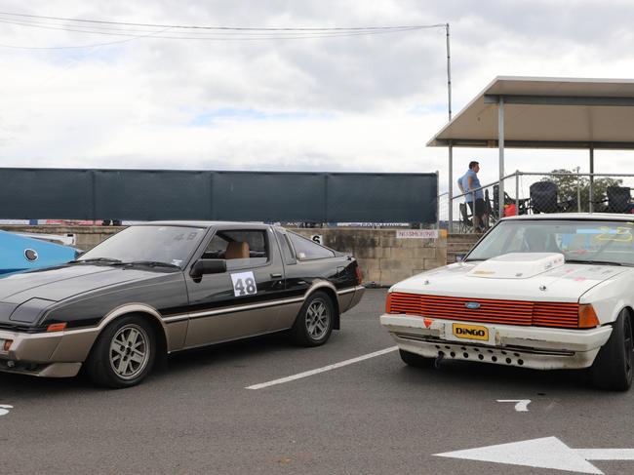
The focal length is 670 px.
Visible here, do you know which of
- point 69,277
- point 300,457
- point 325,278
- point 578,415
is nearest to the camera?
point 300,457

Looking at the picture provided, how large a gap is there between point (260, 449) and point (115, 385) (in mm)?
1818

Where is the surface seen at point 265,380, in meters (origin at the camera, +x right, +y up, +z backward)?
(-0.43, -1.21, -5.68)

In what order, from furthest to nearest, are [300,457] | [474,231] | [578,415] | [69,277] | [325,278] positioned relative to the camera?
[474,231], [325,278], [69,277], [578,415], [300,457]

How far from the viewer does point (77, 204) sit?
14.8 meters

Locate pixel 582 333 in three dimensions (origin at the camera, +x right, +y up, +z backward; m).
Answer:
(1.90, -0.68, -4.80)

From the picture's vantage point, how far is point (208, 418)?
4.52 metres

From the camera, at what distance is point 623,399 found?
16.5 feet

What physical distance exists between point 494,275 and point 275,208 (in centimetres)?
979

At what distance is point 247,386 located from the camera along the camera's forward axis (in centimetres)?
546

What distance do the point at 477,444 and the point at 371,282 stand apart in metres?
9.70

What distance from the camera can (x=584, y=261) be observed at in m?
5.91

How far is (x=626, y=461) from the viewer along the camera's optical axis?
3711 mm

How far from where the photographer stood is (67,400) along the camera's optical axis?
496 centimetres

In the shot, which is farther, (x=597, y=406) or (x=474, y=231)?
(x=474, y=231)

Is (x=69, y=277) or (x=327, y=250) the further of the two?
(x=327, y=250)

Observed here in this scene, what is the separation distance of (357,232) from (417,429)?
9.65m

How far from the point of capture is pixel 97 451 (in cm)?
385

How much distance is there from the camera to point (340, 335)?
318 inches

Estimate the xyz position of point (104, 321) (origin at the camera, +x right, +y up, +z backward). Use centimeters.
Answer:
(-159, -63, -506)

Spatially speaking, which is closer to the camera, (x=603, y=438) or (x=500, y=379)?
(x=603, y=438)

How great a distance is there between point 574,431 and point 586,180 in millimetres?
11657

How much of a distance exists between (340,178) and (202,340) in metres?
9.37
